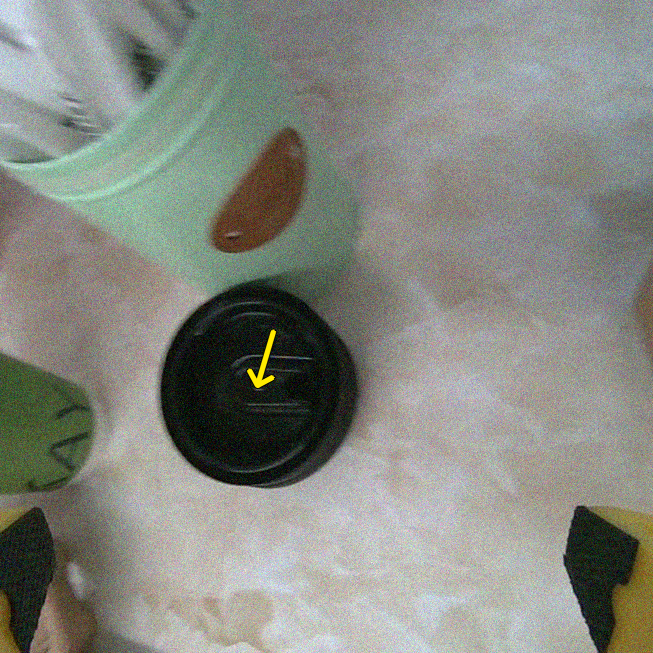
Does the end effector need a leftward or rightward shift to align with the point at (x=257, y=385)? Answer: left
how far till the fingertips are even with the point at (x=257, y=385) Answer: ~154 millimeters
